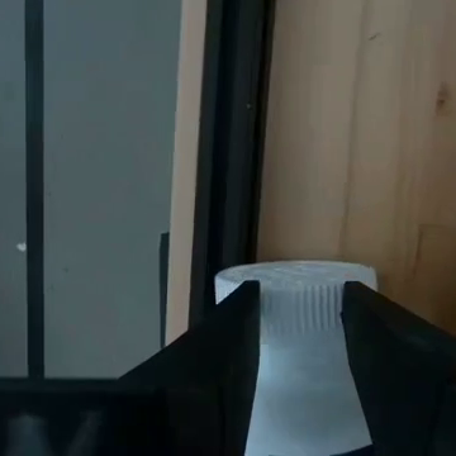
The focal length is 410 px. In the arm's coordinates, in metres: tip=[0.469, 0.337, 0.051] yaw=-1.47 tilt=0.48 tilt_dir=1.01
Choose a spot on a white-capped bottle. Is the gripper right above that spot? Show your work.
White-capped bottle: at (294, 318)
Spot straight below the gripper: (309, 303)
Error right in the picture ≈ -0.002 m
Error up in the picture ≈ -0.004 m
Picture right, in the arm's axes = (cos(yaw), sin(yaw)) = (cos(-1.47), sin(-1.47)) = (0.101, -0.995)
Picture up, in the arm's axes = (-sin(yaw), cos(yaw)) = (0.995, 0.101)
Move = error right × picture right + error up × picture up = -0.002 × (0.101, -0.995) + (-0.004) × (0.995, 0.101) = (-0.004, 0.002) m
New position = tip + move = (0.469, 0.337) + (-0.004, 0.002) = (0.465, 0.339) m
Length of the move = √((-0.004)² + 0.002²) = 0.004 m
Lined up (within 0.02 m)? 0.004 < 0.02, so yes
